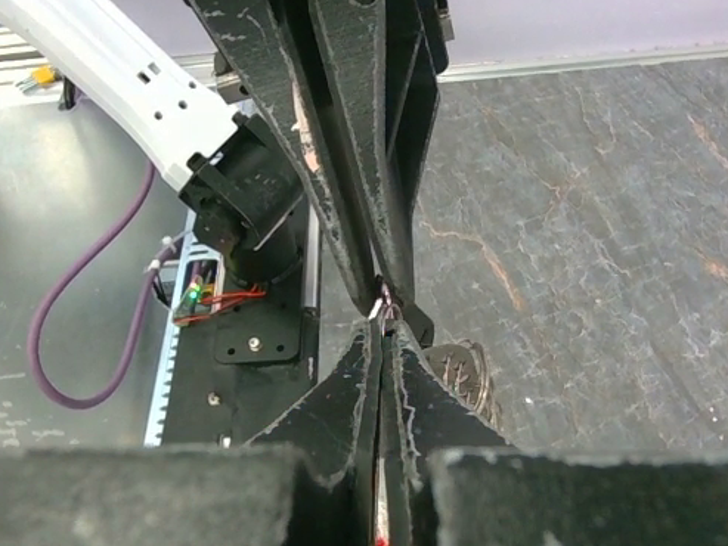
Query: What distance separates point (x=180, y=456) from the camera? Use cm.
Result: Depth: 3.4 cm.
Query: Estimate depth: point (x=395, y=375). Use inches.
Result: Roughly 4.2 in from the viewpoint.
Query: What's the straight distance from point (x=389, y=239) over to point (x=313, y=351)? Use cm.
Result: I'd say 36.7 cm.
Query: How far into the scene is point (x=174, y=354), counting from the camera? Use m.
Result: That's 0.529 m.
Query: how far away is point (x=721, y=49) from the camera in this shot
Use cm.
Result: 66.4 cm from the camera.
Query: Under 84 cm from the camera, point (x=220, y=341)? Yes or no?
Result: yes
